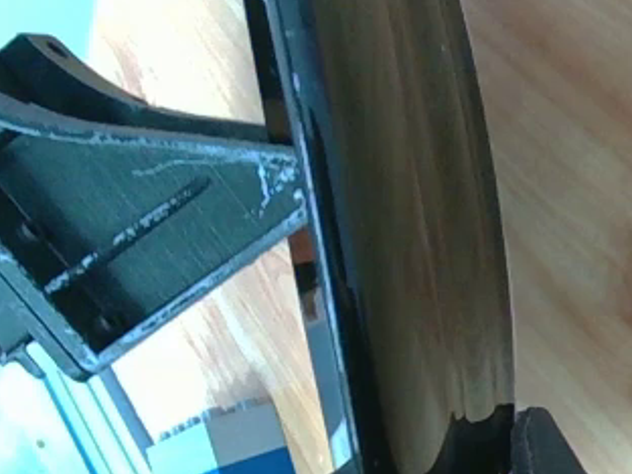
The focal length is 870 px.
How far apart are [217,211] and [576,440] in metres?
0.117

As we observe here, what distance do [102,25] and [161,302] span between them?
0.824 feet

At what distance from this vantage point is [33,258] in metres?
0.248

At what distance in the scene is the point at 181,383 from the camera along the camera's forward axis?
0.444 metres

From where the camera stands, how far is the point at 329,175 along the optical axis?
79 mm

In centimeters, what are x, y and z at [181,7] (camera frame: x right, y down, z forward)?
(-5.3, -9.5, 39.3)

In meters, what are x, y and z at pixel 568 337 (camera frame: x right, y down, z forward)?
(0.070, 0.028, 0.232)

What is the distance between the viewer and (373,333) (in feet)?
0.270

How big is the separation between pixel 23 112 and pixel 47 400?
1.278 feet

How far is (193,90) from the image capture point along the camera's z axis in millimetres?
394

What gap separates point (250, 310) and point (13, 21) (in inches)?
9.14

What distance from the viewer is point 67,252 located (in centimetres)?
25.2

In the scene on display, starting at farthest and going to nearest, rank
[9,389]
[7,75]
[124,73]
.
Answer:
[9,389] > [124,73] > [7,75]

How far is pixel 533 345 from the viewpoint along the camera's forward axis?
24.3 cm

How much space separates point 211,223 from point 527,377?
0.098 meters

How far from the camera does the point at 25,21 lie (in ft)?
1.680

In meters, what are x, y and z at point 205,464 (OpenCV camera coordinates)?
(-0.042, 0.091, 0.357)

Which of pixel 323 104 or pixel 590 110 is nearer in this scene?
pixel 323 104

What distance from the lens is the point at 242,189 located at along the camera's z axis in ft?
0.799

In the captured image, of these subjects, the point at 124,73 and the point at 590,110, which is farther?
the point at 124,73

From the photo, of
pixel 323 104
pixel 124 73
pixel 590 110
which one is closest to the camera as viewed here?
pixel 323 104

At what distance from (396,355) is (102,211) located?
175 millimetres

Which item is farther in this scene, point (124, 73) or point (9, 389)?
point (9, 389)
